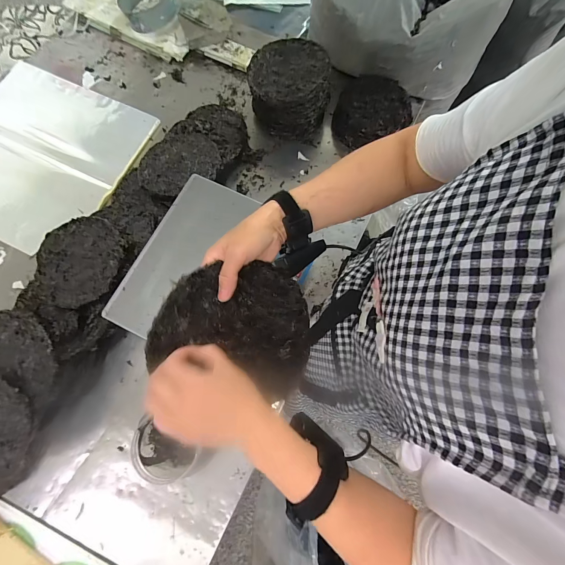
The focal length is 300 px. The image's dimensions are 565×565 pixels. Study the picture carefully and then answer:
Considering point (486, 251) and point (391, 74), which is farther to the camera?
point (391, 74)

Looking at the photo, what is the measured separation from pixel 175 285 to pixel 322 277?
0.503 metres

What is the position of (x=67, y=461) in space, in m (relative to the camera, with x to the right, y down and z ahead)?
(-0.470, 0.391, 0.662)

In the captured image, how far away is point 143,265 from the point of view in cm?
57.5

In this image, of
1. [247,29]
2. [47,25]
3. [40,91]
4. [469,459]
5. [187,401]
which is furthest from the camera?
[47,25]

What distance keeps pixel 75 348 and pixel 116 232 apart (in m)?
0.256

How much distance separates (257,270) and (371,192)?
176 millimetres

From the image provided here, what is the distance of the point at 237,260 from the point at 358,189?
0.586ft

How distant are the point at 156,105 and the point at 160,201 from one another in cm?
41.7

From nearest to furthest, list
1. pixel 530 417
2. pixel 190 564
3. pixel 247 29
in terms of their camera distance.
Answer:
pixel 530 417 → pixel 190 564 → pixel 247 29

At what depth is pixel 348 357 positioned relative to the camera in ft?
1.435

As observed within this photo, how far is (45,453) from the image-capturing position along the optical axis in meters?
0.669

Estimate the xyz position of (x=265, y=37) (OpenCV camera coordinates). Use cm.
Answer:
(-5.9, -86.2, 106.7)

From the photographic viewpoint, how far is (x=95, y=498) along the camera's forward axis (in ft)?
2.121

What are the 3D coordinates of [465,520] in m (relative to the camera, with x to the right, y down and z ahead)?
(0.140, 0.182, 0.232)

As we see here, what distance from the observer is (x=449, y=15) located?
0.732m

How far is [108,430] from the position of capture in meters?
0.679

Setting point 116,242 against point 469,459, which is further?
point 116,242

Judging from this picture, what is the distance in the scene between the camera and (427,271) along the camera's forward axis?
250 millimetres

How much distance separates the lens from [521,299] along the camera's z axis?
0.183 meters

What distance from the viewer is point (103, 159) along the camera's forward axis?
94.3 centimetres

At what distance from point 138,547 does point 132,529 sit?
35 mm

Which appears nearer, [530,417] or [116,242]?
[530,417]
